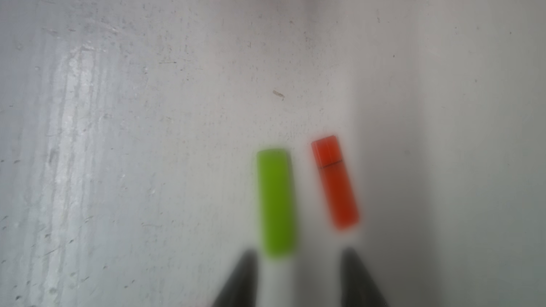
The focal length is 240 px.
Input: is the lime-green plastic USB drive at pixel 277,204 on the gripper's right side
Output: No
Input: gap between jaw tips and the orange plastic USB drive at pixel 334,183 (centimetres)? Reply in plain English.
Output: Something like 6.8 cm.
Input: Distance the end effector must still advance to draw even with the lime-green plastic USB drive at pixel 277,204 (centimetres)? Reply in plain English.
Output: Around 4.6 cm forward.
